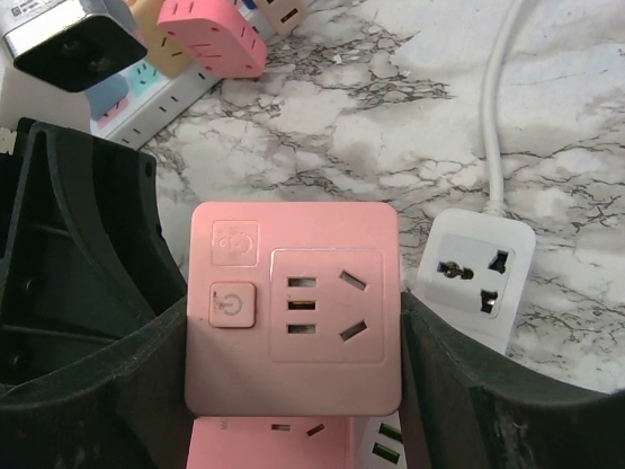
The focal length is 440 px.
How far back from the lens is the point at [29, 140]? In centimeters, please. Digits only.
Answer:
16
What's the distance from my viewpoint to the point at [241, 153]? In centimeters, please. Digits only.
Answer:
33
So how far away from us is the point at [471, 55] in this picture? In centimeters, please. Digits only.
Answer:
27
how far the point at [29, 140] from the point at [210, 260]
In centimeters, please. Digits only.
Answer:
9
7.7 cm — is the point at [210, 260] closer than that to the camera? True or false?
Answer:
False.
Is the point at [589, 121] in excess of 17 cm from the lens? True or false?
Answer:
True.
